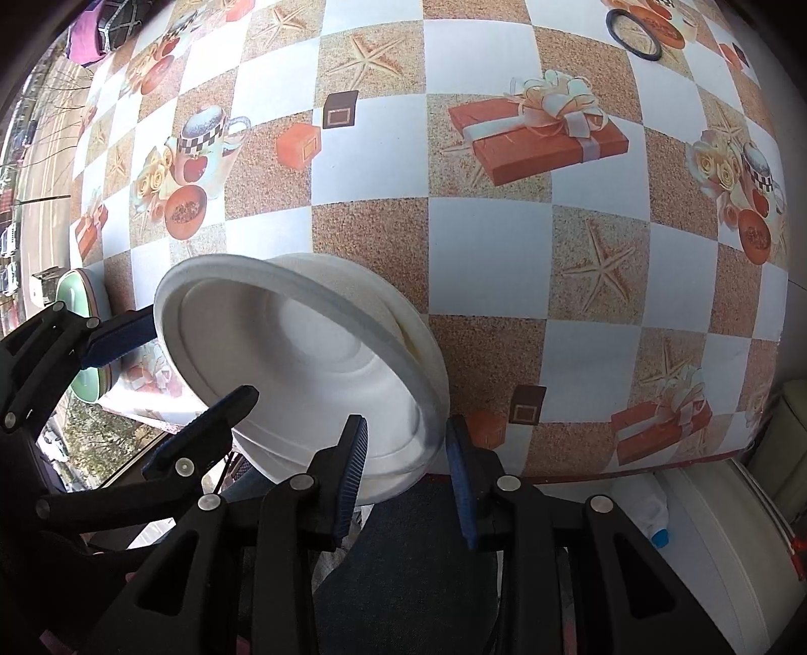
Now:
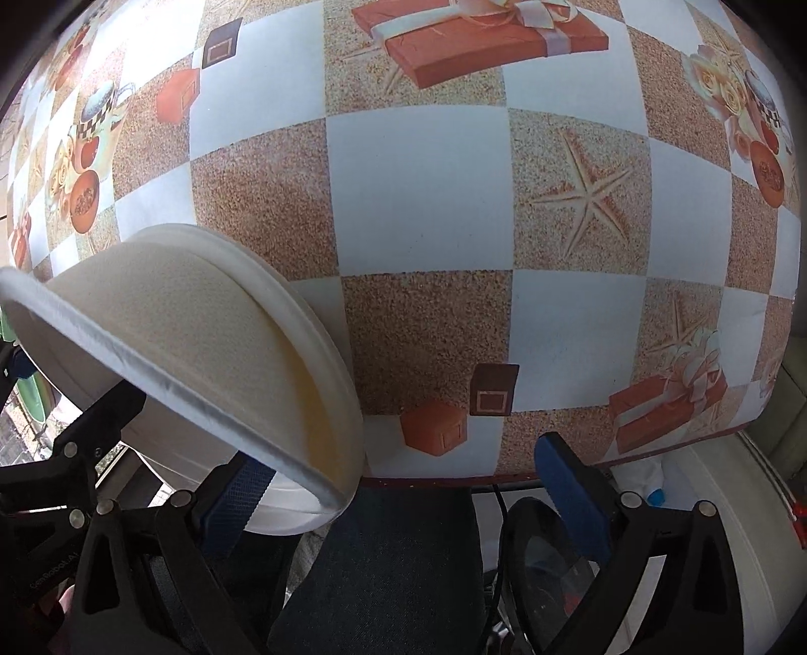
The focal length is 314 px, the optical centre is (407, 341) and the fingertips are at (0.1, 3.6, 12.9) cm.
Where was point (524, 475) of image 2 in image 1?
[544, 478]
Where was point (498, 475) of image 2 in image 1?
[524, 475]
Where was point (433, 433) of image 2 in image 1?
[480, 435]
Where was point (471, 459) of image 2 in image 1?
[508, 459]
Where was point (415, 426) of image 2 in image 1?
[468, 428]
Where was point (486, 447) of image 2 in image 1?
[518, 449]
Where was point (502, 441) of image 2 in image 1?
[530, 445]
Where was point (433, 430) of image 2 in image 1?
[480, 432]
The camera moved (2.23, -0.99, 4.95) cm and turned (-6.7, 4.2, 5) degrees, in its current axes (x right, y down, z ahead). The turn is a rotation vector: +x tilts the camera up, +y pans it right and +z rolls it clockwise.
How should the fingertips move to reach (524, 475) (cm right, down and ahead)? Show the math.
Match in image 1: (544, 478)
Lens distortion: too large to triangulate
Depth by eye ~ 14.1 cm
Right of the camera ~ 6.0 cm
Down from the camera ~ 6.8 cm
Offset = (right, down, depth) - fingertips = (6.0, 6.8, 14.1) - (0.1, 3.6, 12.9) = (5.9, 3.2, 1.2) cm
Between the fingers? no
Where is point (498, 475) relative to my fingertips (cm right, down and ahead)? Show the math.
Match in image 1: (524, 475)
Lens distortion: too large to triangulate
Depth by eye ~ 14.4 cm
Right of the camera ~ 4.6 cm
Down from the camera ~ 6.8 cm
Offset = (right, down, depth) - fingertips = (4.6, 6.8, 14.4) - (0.1, 3.6, 12.9) = (4.5, 3.2, 1.5) cm
Between the fingers? no
